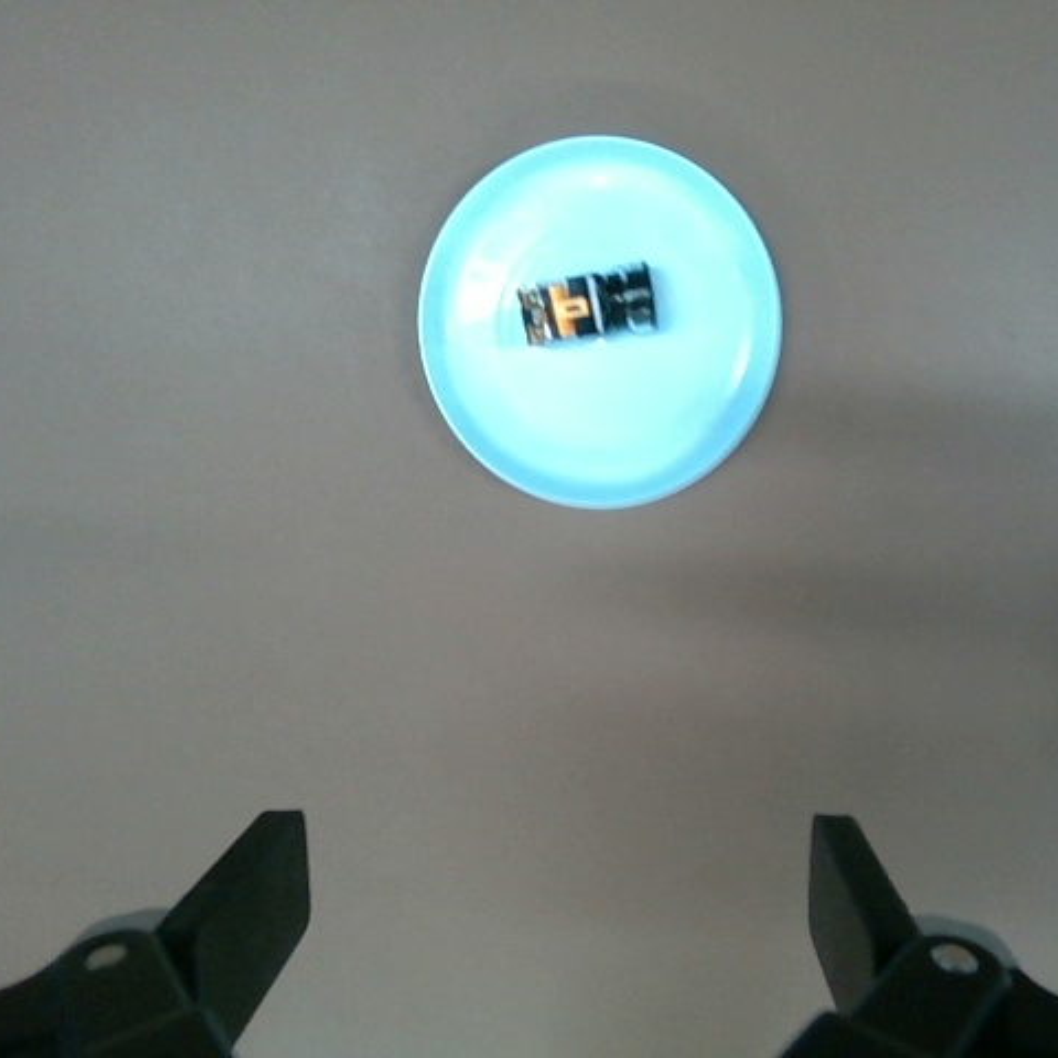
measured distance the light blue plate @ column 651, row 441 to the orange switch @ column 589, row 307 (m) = 0.08
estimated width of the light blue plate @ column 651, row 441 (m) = 0.19
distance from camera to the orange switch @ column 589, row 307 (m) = 0.42
